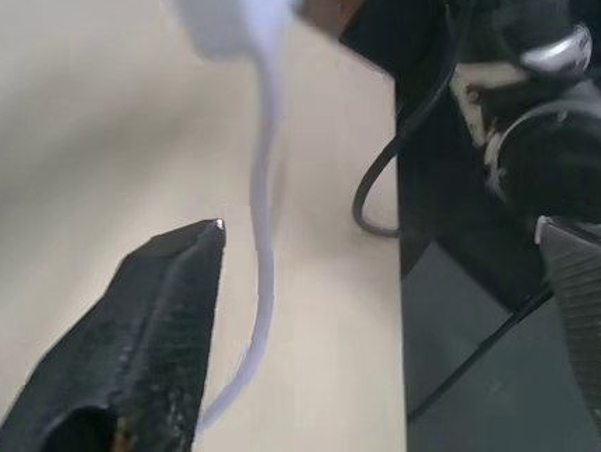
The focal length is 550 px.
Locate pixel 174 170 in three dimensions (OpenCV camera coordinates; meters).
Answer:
(-0.065, -0.029, 0.289)

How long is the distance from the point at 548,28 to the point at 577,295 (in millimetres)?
203

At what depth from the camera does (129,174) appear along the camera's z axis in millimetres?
271

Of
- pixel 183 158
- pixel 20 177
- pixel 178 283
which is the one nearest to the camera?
pixel 178 283

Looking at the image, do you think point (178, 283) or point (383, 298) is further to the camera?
point (383, 298)

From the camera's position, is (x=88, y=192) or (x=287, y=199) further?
(x=287, y=199)

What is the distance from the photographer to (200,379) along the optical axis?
0.09 meters

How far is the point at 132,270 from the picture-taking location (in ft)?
0.26

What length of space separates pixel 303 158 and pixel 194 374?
0.919 feet

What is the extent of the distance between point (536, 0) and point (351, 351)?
7.25 inches

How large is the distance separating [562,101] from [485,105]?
38 millimetres

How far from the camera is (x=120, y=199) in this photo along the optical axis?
0.26 meters

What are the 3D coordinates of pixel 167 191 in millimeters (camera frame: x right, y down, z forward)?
(-65, -18, 276)

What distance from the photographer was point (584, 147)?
24.6 cm

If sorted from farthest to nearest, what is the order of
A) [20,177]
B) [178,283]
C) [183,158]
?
[183,158]
[20,177]
[178,283]

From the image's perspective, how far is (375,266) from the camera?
32.2cm

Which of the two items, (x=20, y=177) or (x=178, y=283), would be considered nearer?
(x=178, y=283)

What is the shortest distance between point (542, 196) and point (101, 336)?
248 mm

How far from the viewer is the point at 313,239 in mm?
308

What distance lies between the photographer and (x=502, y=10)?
242 mm

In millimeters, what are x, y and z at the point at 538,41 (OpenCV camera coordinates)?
(112, -87, 246)

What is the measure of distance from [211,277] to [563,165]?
0.705 feet

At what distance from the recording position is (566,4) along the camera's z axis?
0.24 meters
